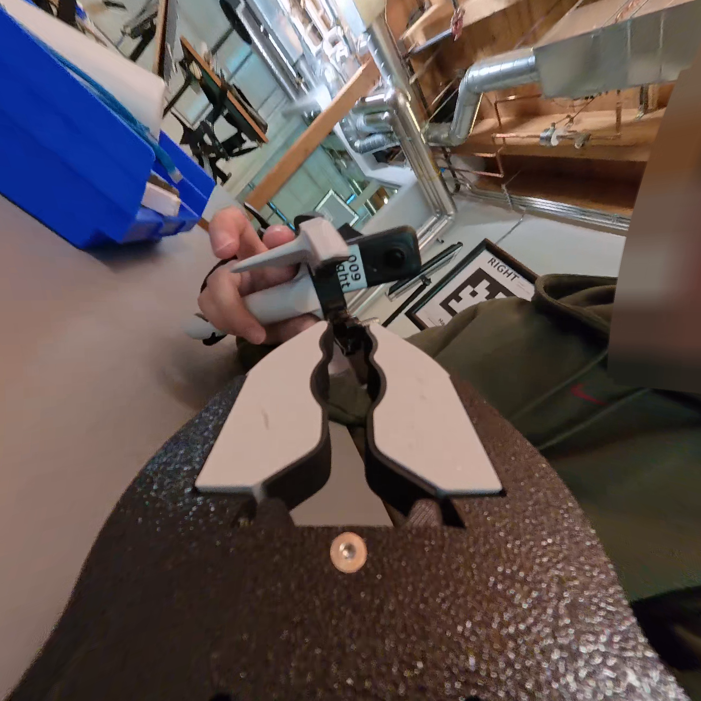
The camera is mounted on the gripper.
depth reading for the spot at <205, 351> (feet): 0.9
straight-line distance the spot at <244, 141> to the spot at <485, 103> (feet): 9.3
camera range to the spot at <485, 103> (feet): 11.3
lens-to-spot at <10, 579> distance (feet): 0.3
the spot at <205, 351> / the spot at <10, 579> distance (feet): 0.6
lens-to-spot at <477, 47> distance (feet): 9.8
